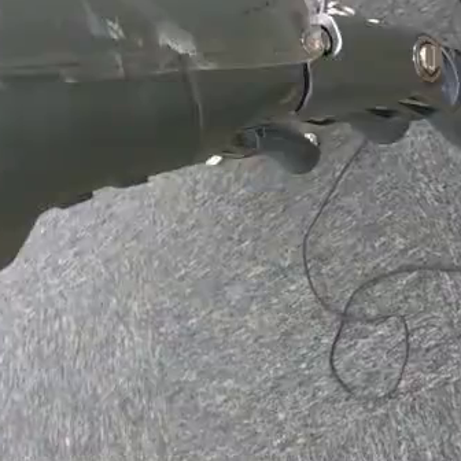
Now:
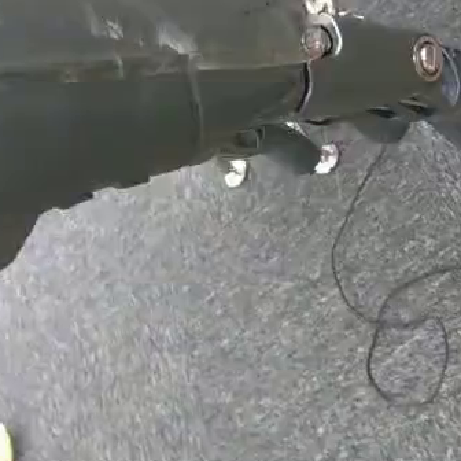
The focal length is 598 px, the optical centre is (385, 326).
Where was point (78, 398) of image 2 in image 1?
[40, 365]
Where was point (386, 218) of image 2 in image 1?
[359, 213]
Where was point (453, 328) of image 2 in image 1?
[415, 327]
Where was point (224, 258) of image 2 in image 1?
[196, 237]
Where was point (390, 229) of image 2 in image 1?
[362, 224]
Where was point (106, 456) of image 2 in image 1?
[65, 425]
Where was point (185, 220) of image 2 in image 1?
[160, 194]
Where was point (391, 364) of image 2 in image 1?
[354, 356]
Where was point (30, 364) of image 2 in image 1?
out of view
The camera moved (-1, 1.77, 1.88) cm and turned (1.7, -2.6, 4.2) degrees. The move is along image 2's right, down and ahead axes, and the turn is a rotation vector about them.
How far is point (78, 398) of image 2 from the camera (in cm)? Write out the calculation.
In image 1: (40, 365)
Lens distortion: small
Without the rotation = (40, 365) rotated by (-1.7, 2.6, -4.2) degrees = (79, 405)
Parallax in y = 405 − 398 = 7 px, too small to triangulate
Estimated depth ≈ 123.3 cm
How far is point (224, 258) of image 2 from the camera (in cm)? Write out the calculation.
In image 1: (196, 237)
Lens distortion: small
Without the rotation = (196, 237) rotated by (-1.7, 2.6, -4.2) degrees = (221, 269)
Parallax in y = 269 − 258 = 11 px
Pixels from centre = 269 − 326 = -57 px
Depth = (focal length × move down − pixels from centre × move ahead) ÷ parallax = (598 × 1.77 − (-57) × 1.88) ÷ 11 = (1058.46 − (-107.16)) ÷ 11 = 1165.62 ÷ 11 = 106.0 cm
